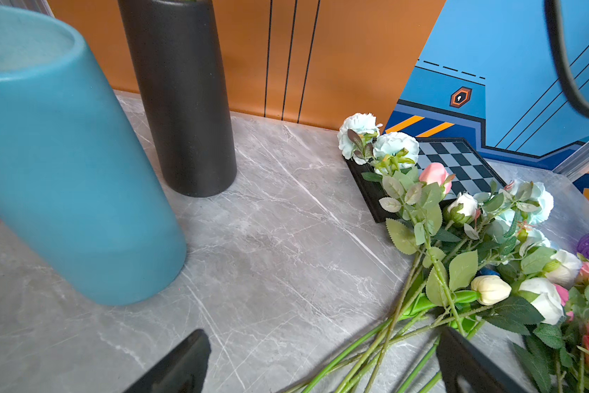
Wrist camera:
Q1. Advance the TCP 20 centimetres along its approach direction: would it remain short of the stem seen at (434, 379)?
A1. no

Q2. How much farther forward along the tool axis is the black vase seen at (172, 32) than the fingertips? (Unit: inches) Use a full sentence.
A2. For the fingertips to be even with the black vase seen at (172, 32), the arm must advance 6.7 inches.

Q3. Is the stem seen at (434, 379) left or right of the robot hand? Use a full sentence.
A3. Relative to the end effector, the stem seen at (434, 379) falls on the right.

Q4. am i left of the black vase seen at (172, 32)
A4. no

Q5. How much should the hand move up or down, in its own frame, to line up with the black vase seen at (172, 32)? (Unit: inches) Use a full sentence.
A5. For the arm to point straight at the black vase seen at (172, 32), its up/down shift in gripper coordinates is 4.7 inches up.

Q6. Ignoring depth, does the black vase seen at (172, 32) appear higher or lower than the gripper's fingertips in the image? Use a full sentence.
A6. In the image, the black vase seen at (172, 32) appears higher than the gripper's fingertips.

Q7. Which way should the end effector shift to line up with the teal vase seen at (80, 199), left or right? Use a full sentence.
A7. To grasp the teal vase seen at (80, 199), the jaws have to slide left.

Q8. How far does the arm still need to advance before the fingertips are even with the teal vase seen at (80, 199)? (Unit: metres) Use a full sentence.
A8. Moving straight along its axis, the tool tip reaches the level of the teal vase seen at (80, 199) after 0.067 metres.

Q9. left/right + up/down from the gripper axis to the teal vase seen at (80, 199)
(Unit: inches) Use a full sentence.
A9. To center the teal vase seen at (80, 199) on the tool axis, the gripper moves 5.8 inches left and 1.1 inches up.

